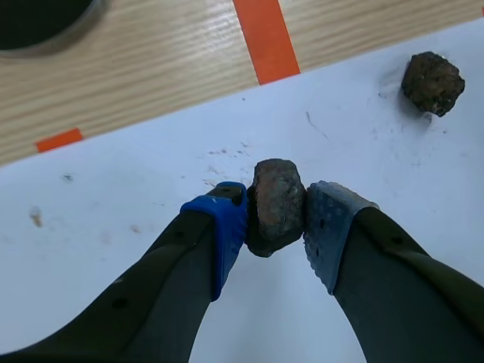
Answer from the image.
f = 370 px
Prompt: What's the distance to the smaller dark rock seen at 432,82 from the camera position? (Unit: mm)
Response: Its depth is about 158 mm.

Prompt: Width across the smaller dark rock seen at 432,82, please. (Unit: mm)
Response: I'd estimate 26 mm.

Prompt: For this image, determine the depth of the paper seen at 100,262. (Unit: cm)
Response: The camera is 16.1 cm from the paper seen at 100,262.

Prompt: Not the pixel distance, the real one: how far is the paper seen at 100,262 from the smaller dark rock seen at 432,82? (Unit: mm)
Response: The distance is about 164 mm.

